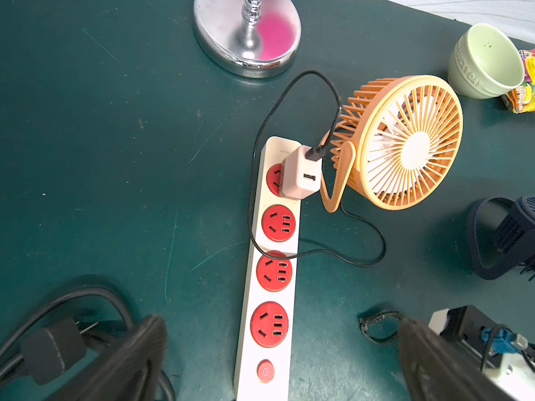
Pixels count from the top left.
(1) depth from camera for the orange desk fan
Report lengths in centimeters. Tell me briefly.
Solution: 23.3 cm or so.
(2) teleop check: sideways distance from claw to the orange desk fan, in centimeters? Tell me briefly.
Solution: Probably 10.9 cm right.
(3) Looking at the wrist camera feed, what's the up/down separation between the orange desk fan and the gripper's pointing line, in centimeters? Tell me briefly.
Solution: 2.7 cm up.
